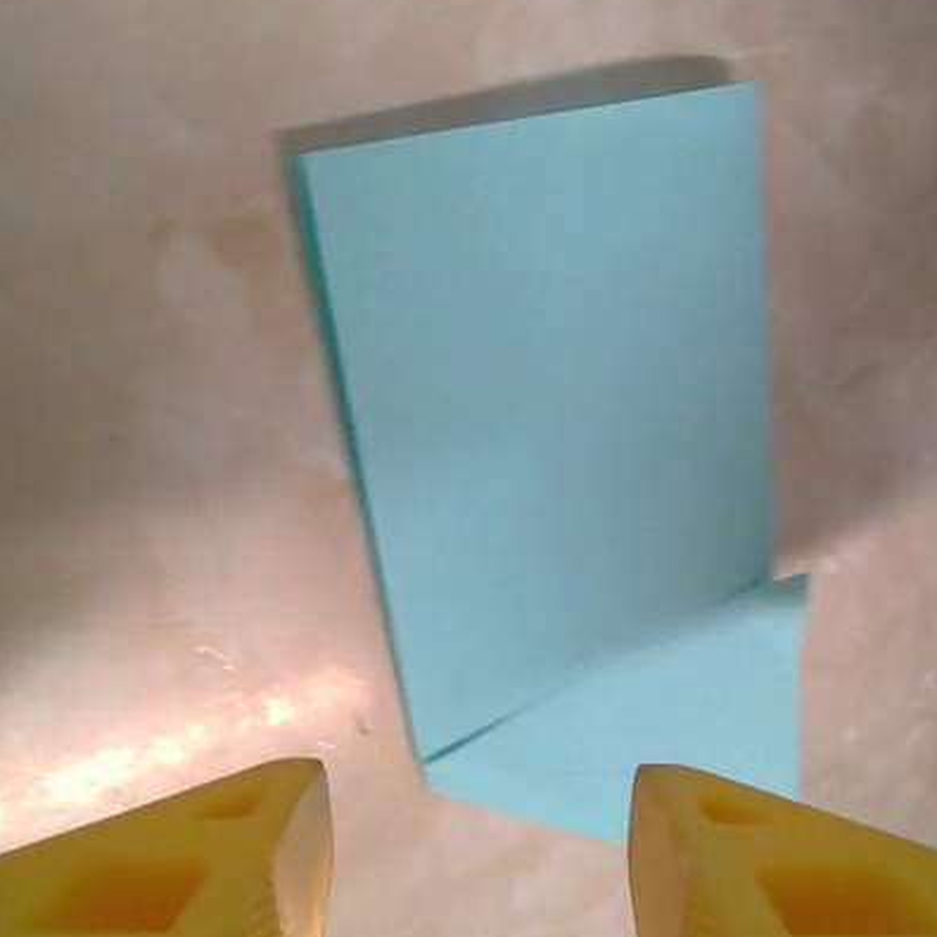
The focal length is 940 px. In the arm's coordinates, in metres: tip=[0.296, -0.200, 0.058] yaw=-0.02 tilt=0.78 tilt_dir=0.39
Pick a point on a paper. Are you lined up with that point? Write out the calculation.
Paper: at (544, 283)
Spot straight below the gripper: (250, 674)
Offset right in the picture: about 0.054 m
Offset up in the picture: about 0.054 m
Picture right, in the arm's axes = (cos(yaw), sin(yaw)) = (cos(-0.02), sin(-0.02)) = (1.000, -0.020)
Picture up, in the arm's axes = (-sin(yaw), cos(yaw)) = (0.020, 1.000)
Move = offset right * picture right + offset up * picture up = 0.054 * (1.000, -0.020) + 0.054 * (0.020, 1.000) = (0.055, 0.053) m
Target = tip + move = (0.296, -0.200) + (0.055, 0.053) = (0.351, -0.147) m
Length of the move = sqrt(0.055^2 + 0.053^2) = 0.076 m
Lined up (within 0.02 m)? 0.076 >= 0.02, so no
